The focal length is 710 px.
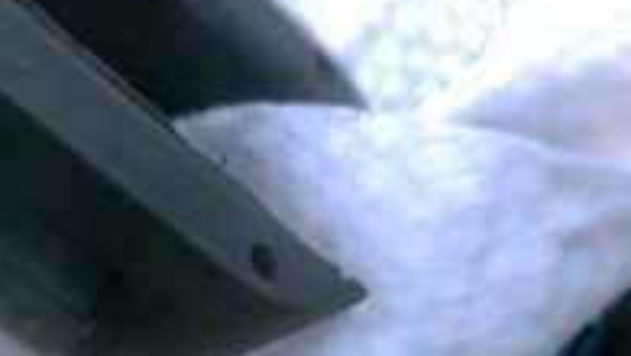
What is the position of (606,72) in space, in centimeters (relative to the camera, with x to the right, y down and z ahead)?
(2.4, -0.9, 6.2)

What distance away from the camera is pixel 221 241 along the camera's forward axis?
0.05 meters

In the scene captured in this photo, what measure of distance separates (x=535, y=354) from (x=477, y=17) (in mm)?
32

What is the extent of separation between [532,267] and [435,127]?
16mm

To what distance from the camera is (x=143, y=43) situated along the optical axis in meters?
0.06

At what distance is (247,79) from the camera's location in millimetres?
63

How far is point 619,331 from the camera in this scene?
78 mm

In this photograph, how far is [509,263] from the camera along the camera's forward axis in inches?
2.45

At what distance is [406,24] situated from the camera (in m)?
0.07

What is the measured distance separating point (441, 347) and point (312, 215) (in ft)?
0.05

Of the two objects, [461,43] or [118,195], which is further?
[461,43]

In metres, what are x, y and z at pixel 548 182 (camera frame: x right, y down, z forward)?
(0.020, 0.001, 0.062)

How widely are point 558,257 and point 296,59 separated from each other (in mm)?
29

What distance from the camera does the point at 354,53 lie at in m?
0.07

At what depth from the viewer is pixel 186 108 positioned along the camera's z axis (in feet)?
0.21

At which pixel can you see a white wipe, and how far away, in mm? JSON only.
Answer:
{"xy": [487, 218], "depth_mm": 60}

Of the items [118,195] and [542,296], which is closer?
[118,195]
